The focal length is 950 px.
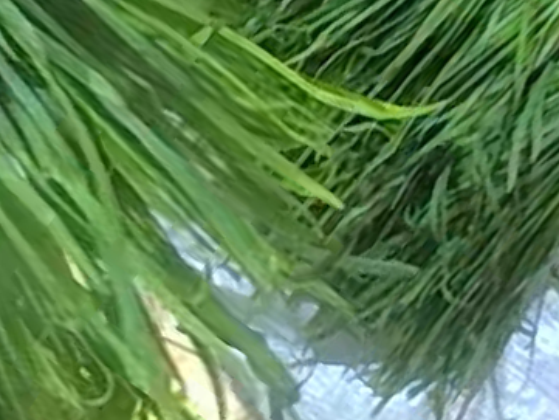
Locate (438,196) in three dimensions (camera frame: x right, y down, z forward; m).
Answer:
(0.154, -0.014, 0.915)

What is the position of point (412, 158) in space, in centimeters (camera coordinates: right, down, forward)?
(12.9, -5.0, 91.8)

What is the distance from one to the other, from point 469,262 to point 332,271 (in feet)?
0.45

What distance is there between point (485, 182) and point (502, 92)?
99 mm

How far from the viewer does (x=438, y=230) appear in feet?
2.99

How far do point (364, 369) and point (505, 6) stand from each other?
0.39 m

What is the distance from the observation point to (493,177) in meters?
0.89

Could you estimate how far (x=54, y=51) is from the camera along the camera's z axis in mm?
421

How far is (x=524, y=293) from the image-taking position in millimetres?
959

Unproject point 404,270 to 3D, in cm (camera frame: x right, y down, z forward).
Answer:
(12.3, 5.9, 93.0)

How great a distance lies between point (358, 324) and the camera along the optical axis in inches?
37.25

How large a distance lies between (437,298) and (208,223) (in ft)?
0.81

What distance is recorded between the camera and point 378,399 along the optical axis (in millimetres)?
933

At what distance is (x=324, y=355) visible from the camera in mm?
952

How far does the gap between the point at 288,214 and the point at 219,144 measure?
4.01 inches

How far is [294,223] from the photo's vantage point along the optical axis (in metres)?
0.96

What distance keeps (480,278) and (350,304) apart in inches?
5.21

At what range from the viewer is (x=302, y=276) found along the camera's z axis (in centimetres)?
96.3
